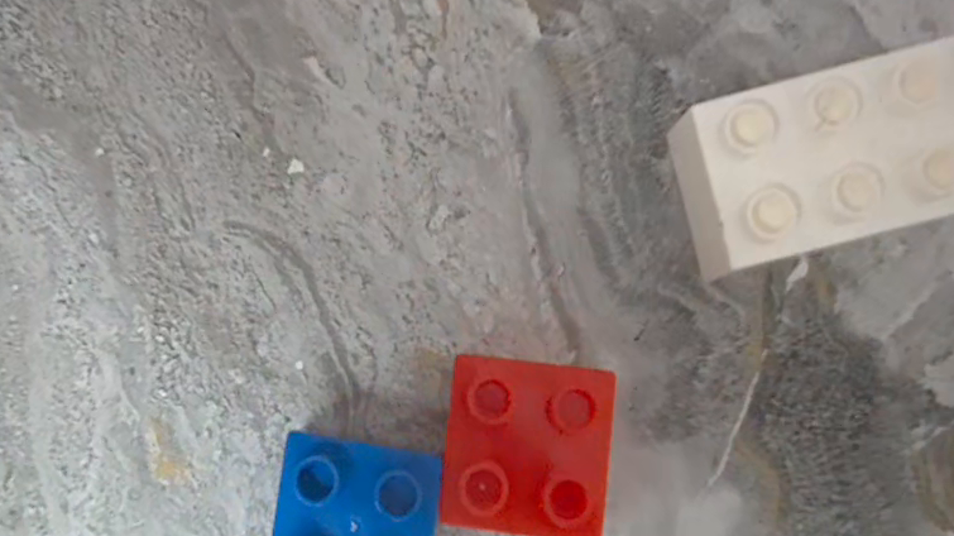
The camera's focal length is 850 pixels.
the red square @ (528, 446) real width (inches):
1.3
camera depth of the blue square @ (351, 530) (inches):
6.6
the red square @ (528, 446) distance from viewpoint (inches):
6.5
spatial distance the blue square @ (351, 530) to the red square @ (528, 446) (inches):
1.5
